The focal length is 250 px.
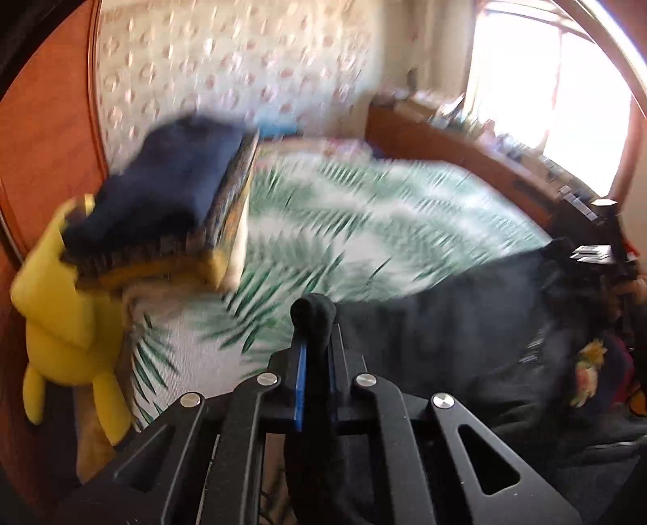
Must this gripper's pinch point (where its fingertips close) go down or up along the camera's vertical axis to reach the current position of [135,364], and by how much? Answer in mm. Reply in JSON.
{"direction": "down", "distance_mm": 40}

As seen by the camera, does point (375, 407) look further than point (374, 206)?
No

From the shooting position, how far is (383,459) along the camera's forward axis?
0.045 metres

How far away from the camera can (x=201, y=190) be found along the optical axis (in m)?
0.167

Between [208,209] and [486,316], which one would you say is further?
[486,316]

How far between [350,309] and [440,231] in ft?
0.638

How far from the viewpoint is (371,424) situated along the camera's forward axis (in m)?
0.061

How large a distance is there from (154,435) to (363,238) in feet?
0.852

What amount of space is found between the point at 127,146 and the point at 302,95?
1.427 metres

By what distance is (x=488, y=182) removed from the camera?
113.3cm

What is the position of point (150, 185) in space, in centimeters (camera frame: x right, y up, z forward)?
(-14.0, 6.9, 16.3)

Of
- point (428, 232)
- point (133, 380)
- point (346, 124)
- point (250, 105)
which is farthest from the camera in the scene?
point (346, 124)

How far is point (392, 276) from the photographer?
0.233 metres

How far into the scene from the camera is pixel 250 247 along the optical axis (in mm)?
248

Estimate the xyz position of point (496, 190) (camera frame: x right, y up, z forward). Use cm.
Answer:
(103.6, 45.3, 109.5)

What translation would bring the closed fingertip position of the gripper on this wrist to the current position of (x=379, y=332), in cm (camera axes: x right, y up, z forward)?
(4.7, -1.5, 4.9)

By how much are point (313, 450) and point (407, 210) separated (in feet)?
1.063

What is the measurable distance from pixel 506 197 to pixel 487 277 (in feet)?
4.132

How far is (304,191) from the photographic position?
34.4cm

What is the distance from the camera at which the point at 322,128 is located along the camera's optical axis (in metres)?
1.856

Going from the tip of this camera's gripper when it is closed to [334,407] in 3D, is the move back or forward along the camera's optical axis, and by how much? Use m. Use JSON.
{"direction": "back", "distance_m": 0.062}

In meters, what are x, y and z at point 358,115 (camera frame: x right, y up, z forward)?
(0.362, 1.375, 1.886)

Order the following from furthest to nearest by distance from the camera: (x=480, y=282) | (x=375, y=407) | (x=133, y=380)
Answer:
(x=480, y=282) > (x=133, y=380) > (x=375, y=407)

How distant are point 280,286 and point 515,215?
0.512 metres

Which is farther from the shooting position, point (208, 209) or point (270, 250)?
point (270, 250)

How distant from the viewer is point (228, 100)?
4.670 feet

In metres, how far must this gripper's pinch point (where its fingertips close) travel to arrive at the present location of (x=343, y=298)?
0.083
